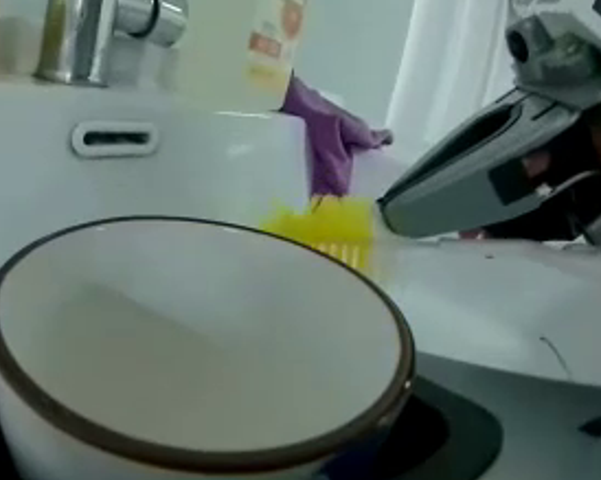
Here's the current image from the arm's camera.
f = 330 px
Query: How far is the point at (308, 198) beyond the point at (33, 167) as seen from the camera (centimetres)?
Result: 24.3 cm.
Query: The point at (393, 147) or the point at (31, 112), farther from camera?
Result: The point at (393, 147).
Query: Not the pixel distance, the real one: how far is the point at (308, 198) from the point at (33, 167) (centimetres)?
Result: 27.5 cm.
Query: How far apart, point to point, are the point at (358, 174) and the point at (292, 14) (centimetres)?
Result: 18.8 cm.
